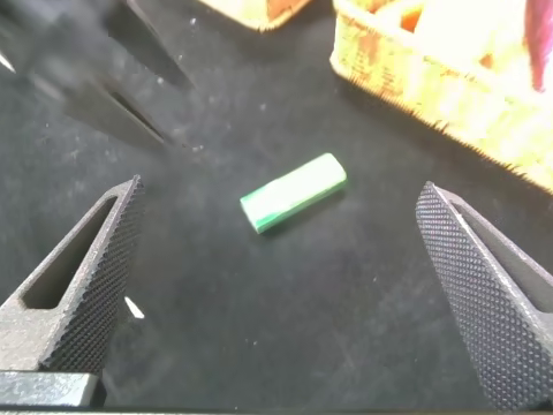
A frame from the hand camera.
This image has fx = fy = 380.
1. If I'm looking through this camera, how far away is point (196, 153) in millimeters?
335
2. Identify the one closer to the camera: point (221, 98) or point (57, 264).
point (57, 264)
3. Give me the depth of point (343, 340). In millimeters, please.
254
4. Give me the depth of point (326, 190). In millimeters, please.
290
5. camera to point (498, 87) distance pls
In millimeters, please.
255
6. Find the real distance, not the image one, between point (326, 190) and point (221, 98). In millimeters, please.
149
